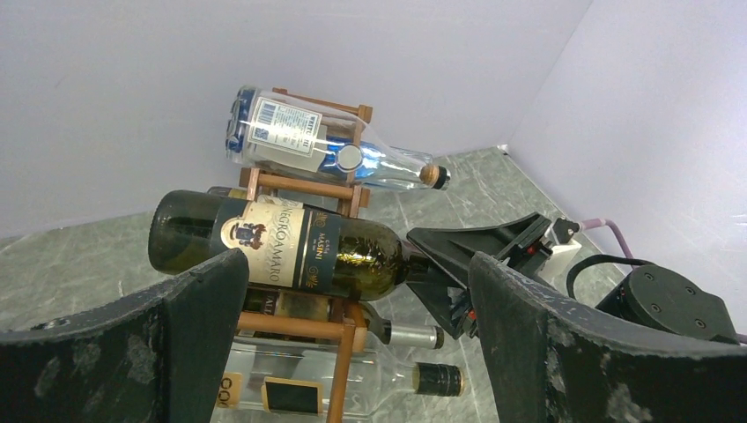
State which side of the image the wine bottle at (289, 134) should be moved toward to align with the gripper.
right

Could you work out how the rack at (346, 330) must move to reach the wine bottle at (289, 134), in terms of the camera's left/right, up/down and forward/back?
left 2.6 inches / up 6.7 inches / forward 4.3 inches

